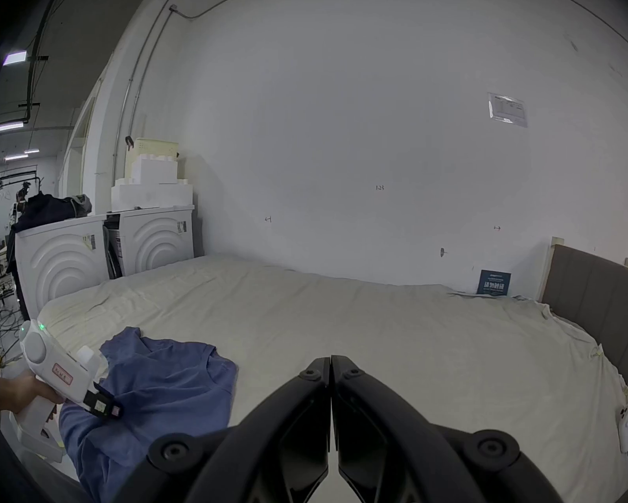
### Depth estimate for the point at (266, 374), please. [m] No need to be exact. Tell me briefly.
Around 0.42 metres.

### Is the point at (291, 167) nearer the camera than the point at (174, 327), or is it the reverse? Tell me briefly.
I'd say the point at (174, 327).

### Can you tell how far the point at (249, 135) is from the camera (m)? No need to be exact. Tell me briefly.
That's 1.30 metres.

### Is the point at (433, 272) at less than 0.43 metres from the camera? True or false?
False.

